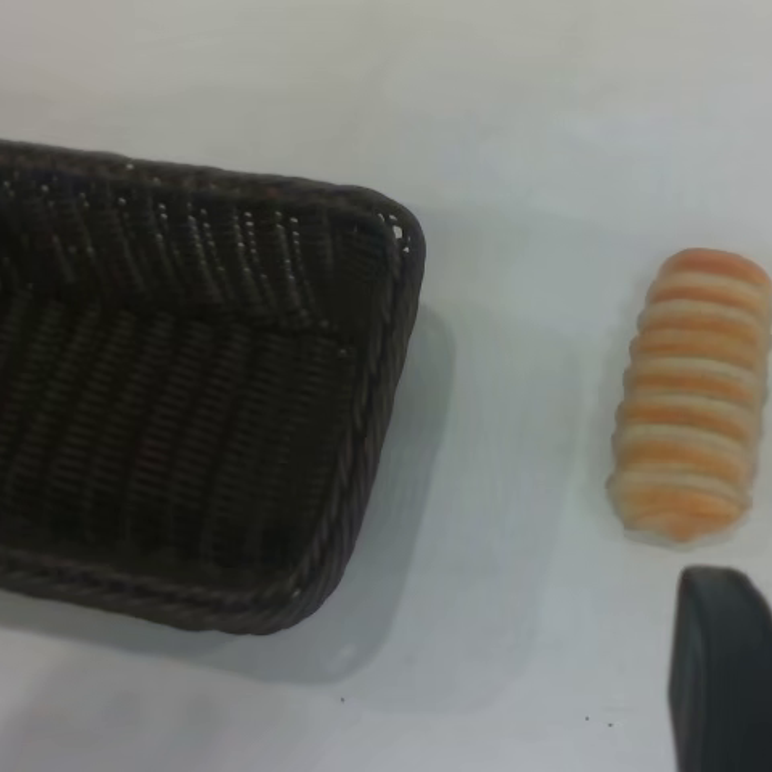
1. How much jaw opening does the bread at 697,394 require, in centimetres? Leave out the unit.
6.2
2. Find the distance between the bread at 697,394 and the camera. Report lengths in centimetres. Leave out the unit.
43.6
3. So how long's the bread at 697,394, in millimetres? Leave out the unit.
144
